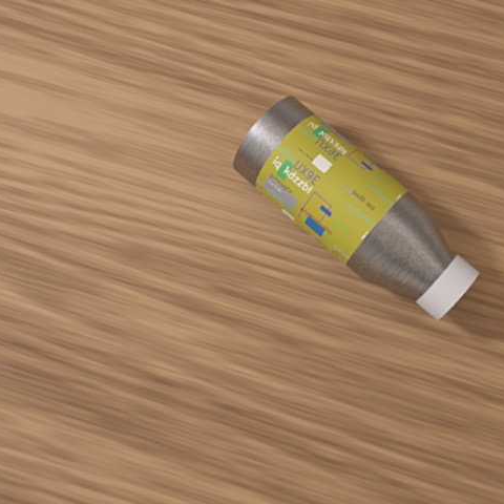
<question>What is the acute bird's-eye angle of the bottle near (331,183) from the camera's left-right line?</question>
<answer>42°</answer>
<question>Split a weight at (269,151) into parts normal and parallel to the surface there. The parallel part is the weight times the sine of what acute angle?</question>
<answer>27°</answer>
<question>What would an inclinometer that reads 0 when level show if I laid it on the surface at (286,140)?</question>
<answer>5°</answer>
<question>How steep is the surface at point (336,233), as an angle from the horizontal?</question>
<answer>52°</answer>
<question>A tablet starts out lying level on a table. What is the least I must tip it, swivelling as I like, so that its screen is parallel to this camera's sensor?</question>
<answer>13°</answer>
